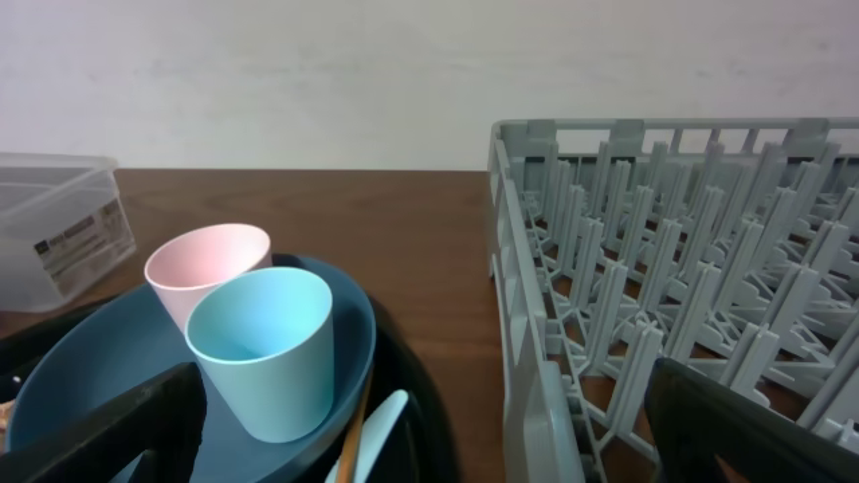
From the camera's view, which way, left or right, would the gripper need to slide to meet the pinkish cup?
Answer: left
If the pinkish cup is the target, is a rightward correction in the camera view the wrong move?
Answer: yes
